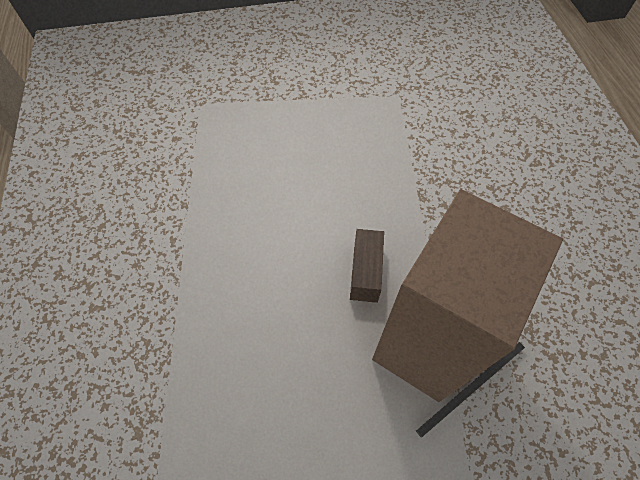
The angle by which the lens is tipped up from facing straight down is 29 degrees.
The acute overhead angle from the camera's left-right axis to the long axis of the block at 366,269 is 83 degrees.
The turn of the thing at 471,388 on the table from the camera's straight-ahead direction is 54 degrees.
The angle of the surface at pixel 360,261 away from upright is 90 degrees.
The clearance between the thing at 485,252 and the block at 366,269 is 1.1 inches.
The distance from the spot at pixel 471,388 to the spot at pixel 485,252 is 8.4 inches.
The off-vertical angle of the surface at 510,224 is 90 degrees.
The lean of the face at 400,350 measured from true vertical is 0 degrees.
